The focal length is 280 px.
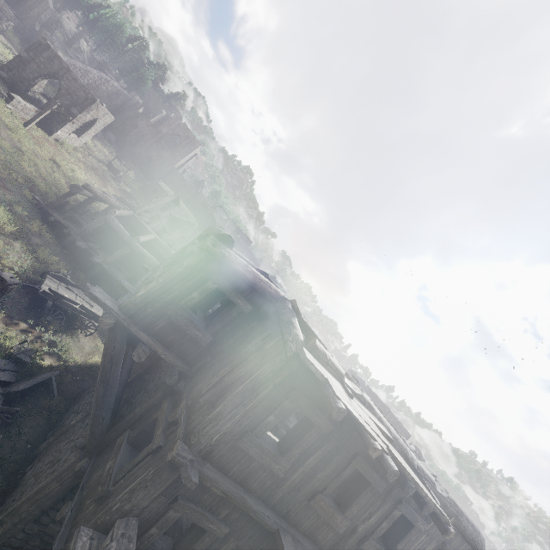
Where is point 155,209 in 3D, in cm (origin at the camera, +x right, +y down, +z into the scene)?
(-952, -522, 2183)

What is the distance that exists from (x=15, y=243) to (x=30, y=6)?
48.2 m

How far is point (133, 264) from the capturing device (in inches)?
776

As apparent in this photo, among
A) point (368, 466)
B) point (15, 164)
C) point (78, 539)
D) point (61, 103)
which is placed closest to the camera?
point (78, 539)

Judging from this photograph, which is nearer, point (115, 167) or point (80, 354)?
point (80, 354)

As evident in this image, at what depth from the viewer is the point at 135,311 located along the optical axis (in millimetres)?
6219

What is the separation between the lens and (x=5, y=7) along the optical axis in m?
32.2

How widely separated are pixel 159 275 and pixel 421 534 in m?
9.39

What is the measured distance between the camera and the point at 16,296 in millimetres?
11648

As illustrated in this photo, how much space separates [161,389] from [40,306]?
953cm

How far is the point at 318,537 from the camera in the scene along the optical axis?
241 inches

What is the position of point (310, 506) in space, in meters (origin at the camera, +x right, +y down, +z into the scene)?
(0.76, 4.94, 5.87)

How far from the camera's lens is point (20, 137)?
19156mm

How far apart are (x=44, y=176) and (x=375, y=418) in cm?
2616

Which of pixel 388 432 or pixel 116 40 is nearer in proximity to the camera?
pixel 388 432

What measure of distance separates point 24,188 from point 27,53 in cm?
1774

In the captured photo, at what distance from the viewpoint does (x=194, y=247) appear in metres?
7.62

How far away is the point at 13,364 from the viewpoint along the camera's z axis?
31.6 ft

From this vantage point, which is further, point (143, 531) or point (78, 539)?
point (143, 531)

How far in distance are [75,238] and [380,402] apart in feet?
118

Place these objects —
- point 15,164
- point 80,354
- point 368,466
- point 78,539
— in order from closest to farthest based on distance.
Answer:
point 78,539 < point 368,466 < point 80,354 < point 15,164

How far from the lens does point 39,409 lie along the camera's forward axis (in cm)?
970

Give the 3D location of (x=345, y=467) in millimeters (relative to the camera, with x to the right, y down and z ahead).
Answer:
(1535, 4158, 5953)
